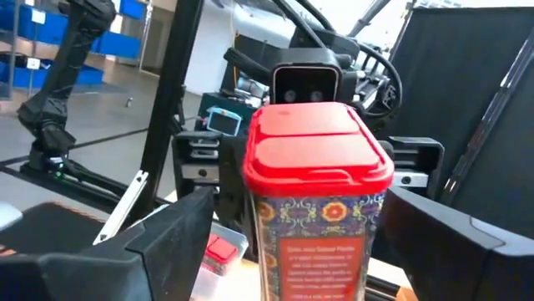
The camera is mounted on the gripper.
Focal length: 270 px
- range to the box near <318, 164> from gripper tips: 32 millimeters.
